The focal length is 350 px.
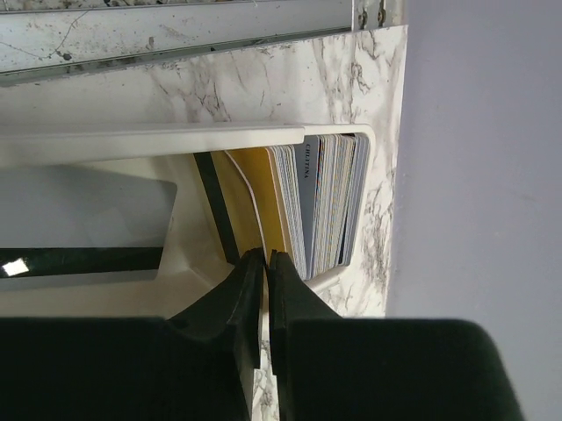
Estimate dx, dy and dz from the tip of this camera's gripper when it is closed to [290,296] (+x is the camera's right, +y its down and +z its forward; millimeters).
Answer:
(8, 3, -58)

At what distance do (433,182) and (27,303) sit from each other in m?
0.357

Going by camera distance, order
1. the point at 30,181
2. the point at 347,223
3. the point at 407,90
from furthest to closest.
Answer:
the point at 407,90 > the point at 347,223 > the point at 30,181

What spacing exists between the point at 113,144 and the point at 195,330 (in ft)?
0.198

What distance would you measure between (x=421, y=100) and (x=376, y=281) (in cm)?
21.6

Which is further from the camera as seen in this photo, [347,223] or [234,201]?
[347,223]

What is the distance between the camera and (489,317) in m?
0.383

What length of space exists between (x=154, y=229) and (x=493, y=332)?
1.282ft

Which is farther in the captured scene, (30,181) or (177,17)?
(177,17)

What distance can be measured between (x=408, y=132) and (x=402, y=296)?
0.730 ft

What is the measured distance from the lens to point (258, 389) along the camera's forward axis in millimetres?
306

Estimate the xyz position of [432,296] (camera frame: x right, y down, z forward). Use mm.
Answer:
(186, 103, 429)

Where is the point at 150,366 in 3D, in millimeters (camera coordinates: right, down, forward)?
(-13, 15, 34)

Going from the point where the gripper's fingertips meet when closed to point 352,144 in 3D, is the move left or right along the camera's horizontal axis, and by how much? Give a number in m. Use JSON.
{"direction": "right", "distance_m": 0.044}

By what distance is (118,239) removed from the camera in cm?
16.2

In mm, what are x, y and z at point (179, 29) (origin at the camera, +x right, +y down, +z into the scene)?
(-55, -98, 181)

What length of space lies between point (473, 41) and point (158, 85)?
26.8cm

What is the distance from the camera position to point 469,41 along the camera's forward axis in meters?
0.291

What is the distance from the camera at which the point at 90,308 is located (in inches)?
6.12

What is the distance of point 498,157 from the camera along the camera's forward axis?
31.1cm

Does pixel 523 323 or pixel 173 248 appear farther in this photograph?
pixel 523 323

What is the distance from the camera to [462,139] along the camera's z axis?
32.8 centimetres

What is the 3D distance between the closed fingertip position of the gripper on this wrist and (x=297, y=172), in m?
0.042

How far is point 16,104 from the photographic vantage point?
0.420ft

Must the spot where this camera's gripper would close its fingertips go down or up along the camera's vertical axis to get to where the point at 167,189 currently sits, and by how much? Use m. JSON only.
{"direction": "up", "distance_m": 0.032}

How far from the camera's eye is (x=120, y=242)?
6.39 inches

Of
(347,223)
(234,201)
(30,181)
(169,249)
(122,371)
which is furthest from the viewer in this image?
(347,223)
